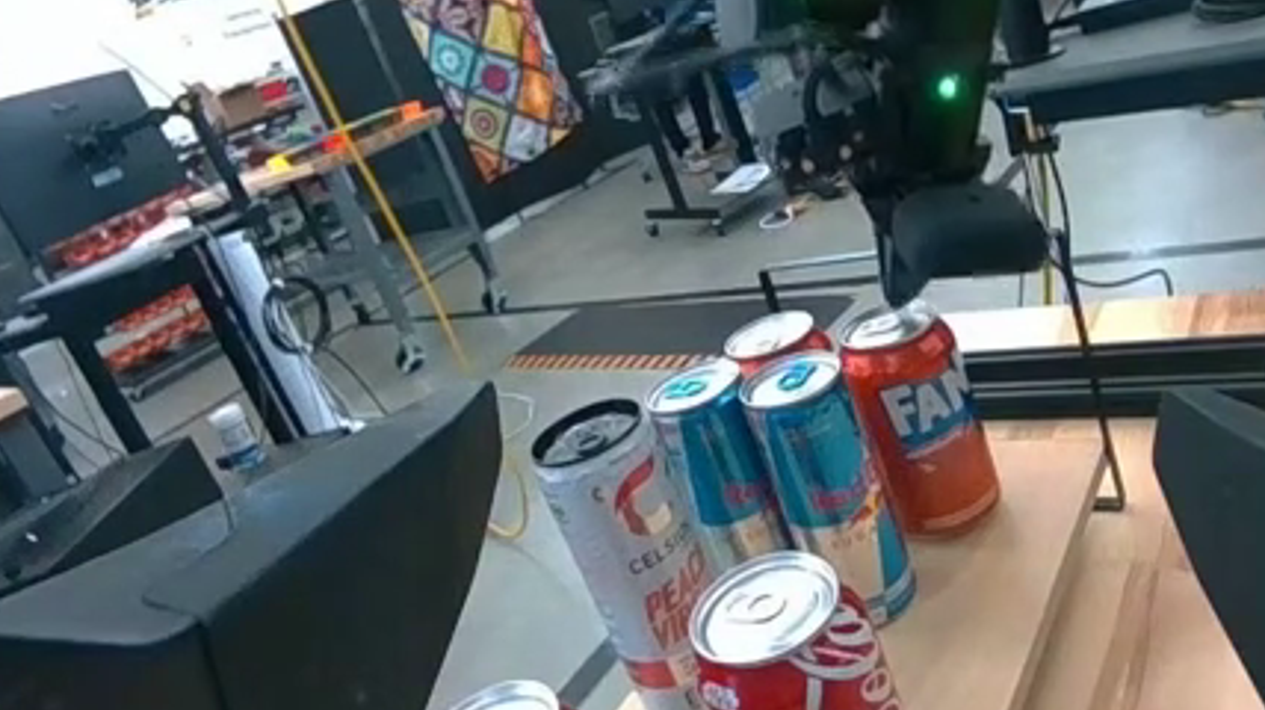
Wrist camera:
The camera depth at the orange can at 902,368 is 49.8 centimetres.
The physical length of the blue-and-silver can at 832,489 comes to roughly 14.0 centimetres.
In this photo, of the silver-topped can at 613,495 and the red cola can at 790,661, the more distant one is the silver-topped can.
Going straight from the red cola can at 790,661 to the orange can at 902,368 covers 21.7 centimetres.
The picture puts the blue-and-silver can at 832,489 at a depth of 45.6 centimetres.
